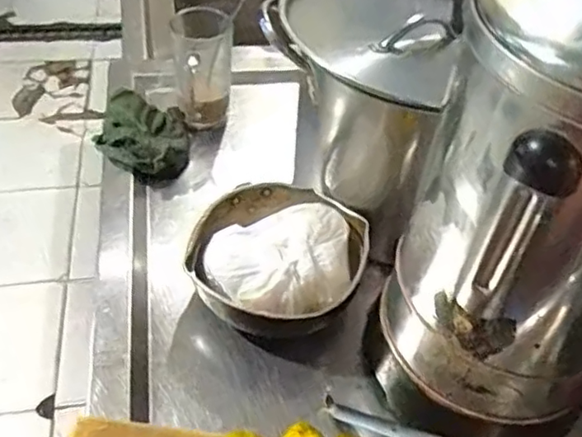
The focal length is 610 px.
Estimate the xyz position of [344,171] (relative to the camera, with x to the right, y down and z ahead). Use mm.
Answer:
(65, -57, 737)

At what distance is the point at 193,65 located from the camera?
822mm

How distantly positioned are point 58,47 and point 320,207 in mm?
2285

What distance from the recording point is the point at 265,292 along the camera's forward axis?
0.61m

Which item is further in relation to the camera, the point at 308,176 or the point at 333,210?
the point at 308,176

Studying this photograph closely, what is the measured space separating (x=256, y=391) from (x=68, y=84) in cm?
200.8

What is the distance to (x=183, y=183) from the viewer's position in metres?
0.85

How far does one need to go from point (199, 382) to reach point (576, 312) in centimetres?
38.1

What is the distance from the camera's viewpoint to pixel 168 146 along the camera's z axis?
850mm

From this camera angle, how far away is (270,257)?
643 mm

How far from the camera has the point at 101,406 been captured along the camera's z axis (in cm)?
59.6

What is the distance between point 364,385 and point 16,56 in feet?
7.80

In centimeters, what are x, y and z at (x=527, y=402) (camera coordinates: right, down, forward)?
(21.2, 16.6, 54.7)

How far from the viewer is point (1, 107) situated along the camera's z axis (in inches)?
86.84

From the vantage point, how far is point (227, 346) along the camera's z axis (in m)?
0.68

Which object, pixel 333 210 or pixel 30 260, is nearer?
pixel 333 210

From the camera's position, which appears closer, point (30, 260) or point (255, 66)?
point (255, 66)

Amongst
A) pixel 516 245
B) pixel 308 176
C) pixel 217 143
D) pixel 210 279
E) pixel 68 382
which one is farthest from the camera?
pixel 68 382

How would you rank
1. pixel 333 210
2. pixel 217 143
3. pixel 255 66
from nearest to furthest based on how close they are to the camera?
pixel 333 210
pixel 217 143
pixel 255 66

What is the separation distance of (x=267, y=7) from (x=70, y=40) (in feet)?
7.35

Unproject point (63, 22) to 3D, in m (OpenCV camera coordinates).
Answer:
(-1.005, -0.863, 2.681)

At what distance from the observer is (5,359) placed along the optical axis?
1598 mm

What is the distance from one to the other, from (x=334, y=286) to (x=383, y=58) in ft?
0.98
